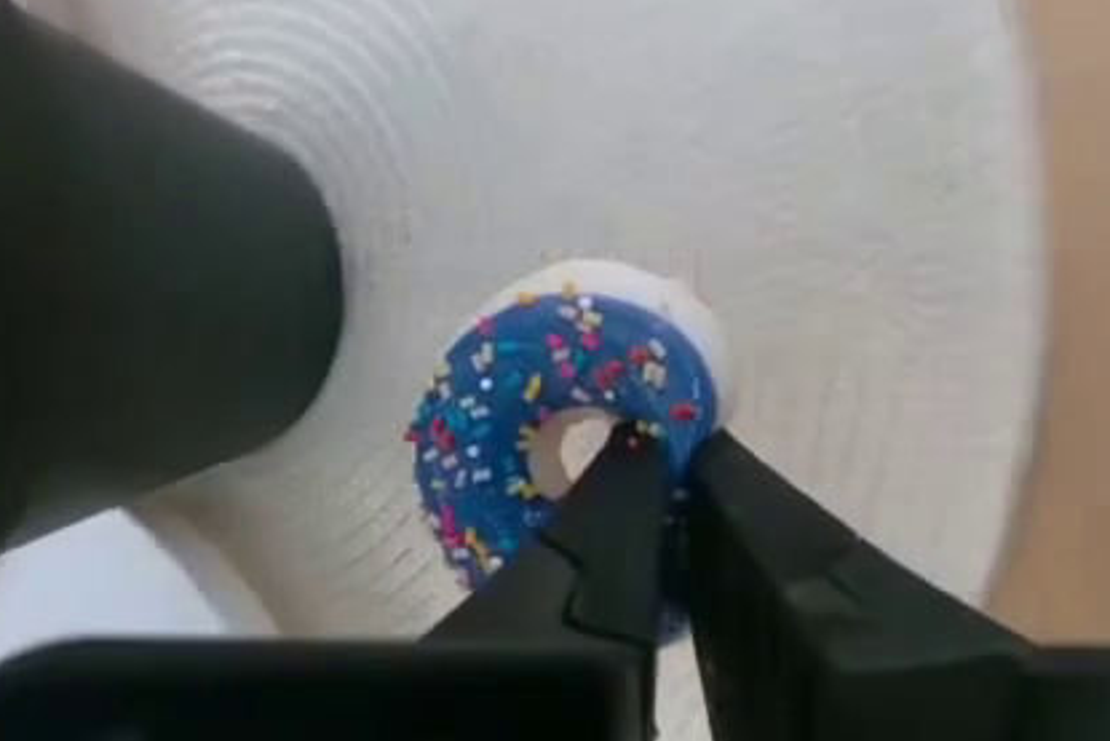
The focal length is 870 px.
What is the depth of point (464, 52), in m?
0.191
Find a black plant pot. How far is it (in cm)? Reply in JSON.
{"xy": [135, 290], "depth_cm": 14.5}
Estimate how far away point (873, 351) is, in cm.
15.3
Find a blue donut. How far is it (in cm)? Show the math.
Location: (573, 349)
Edges: (417, 484), (689, 339)
Size in pixels = √((689 − 417)² + (484 − 339)²) = 308 px
Actual size ≈ 4.0 cm
Distance from the camera = focal length × actual size / size in pixels = 870 × 4.0 / 308 = 11.3 cm
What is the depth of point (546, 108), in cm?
18.1
